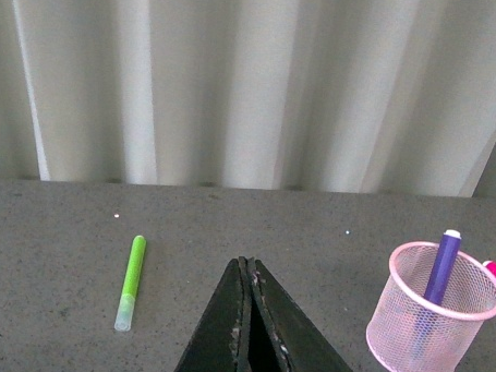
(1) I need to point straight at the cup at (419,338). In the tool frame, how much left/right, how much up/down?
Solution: right: 0.175 metres; down: 0.223 metres
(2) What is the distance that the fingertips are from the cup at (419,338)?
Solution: 0.331 metres
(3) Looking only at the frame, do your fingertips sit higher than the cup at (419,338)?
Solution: yes
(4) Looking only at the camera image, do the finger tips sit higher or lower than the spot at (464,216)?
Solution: lower
